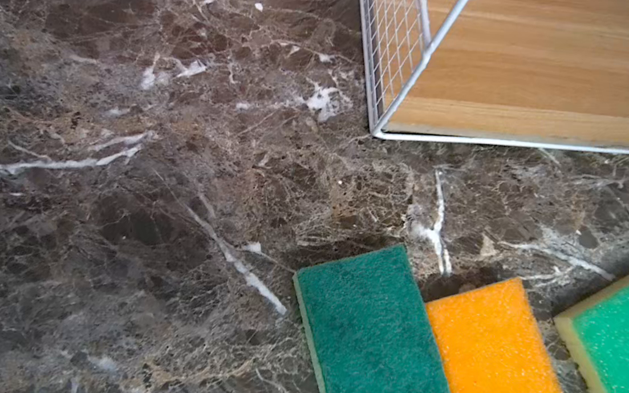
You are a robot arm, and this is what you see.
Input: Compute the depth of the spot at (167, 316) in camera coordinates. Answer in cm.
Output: 21.4
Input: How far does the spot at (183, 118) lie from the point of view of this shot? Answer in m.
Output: 0.259
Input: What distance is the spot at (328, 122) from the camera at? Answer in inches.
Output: 11.0
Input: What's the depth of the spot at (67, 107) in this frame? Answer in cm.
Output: 24.6
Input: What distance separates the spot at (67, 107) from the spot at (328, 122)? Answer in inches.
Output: 6.7
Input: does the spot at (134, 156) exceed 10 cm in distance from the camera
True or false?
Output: true
